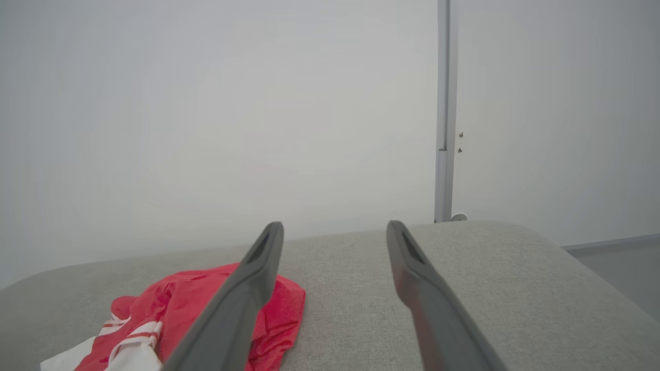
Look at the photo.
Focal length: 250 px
Query: How much distance separates the camera from the spot at x=571, y=271? Use inches.
Result: 13.2
Query: Which is nearer in depth, the spot at x=163, y=302 or the spot at x=215, y=145?
Result: spot at x=163, y=302
Query: What's the distance to the spot at x=102, y=342 from the camera position? Use inches.
Result: 10.6
Query: Tell me the distance from the viewpoint to the spot at x=417, y=43. Use inches.
Result: 20.9
Query: Give me the depth of the spot at x=344, y=125. Use inches.
Result: 23.1
